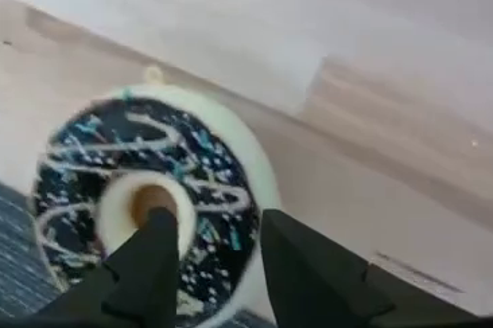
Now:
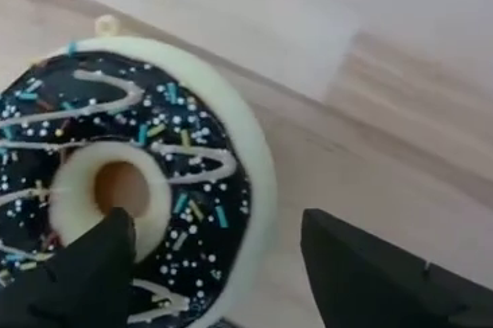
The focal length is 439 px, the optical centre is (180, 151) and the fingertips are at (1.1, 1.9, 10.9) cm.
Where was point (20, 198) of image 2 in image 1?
[74, 209]
